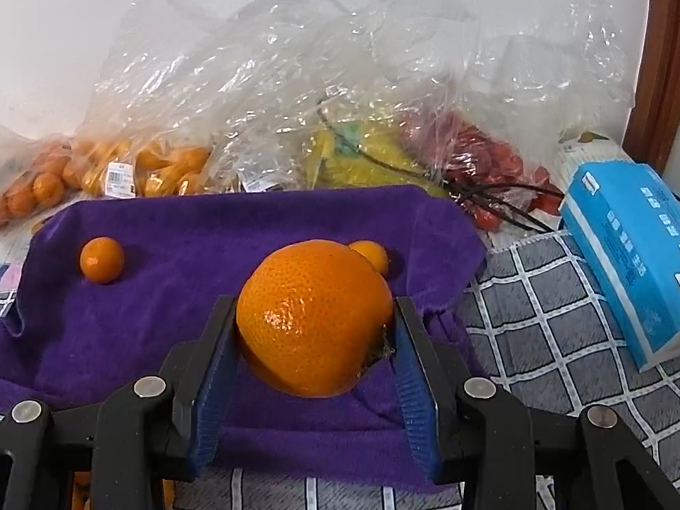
If the robot picked up the blue tissue pack located at [649, 254], which horizontal direction would it need to carry it to reach the purple towel located at [169, 317]?
Left.

in this photo, which way does the blue tissue pack located at [649, 254] have to slide to end up at the large orange located at [316, 317]: right or left?
Left.

Looking at the gripper camera image, is the large orange located at [316, 317] narrower than 0.02 meters? (yes/no)
No.

Okay, so there's the large orange located at [316, 317]. Is the purple towel located at [169, 317] farther from the camera than that, or closer?
Farther.

